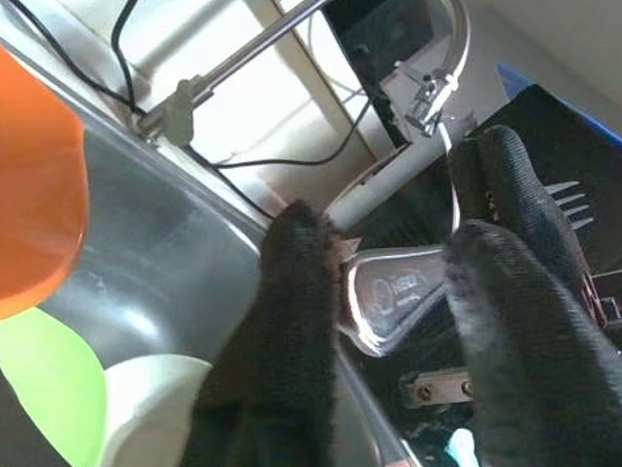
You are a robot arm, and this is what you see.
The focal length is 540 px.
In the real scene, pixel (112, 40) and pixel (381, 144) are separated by 471 millimeters, point to point.
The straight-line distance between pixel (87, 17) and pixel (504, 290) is 520 millimeters.
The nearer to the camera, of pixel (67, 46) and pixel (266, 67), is pixel (67, 46).
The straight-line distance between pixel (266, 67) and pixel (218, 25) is 86 millimeters.
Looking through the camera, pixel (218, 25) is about 559 millimeters away.
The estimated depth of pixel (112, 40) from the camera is 440 millimeters.
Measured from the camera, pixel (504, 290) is 77 millimeters away.
